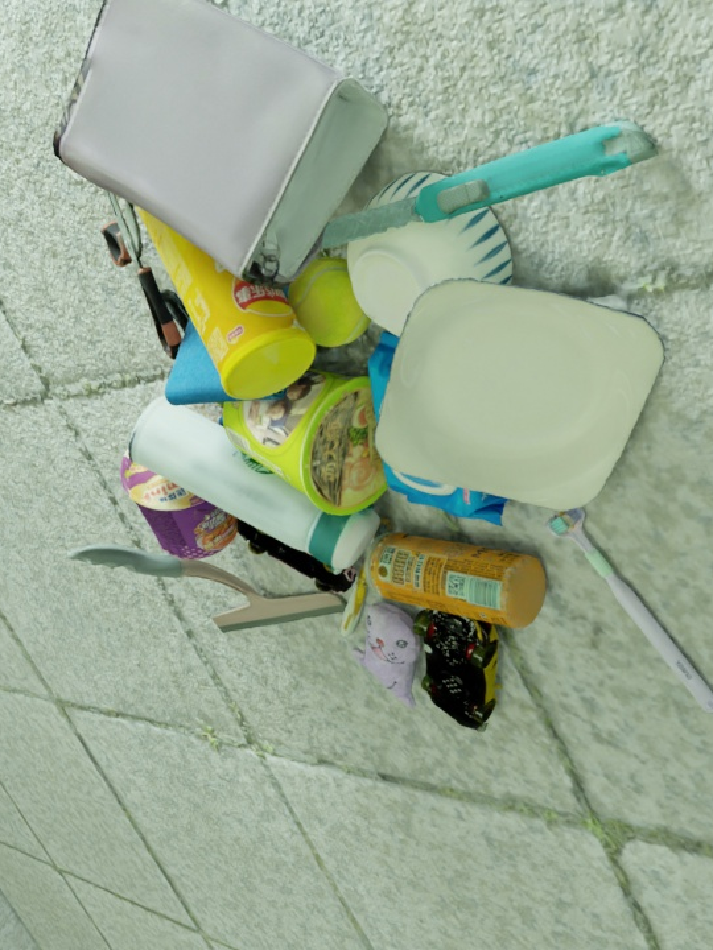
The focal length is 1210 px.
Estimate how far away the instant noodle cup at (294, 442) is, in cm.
96.7
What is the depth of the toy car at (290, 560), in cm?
110.9
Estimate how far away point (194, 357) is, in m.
1.061
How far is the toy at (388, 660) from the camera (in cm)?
111.8
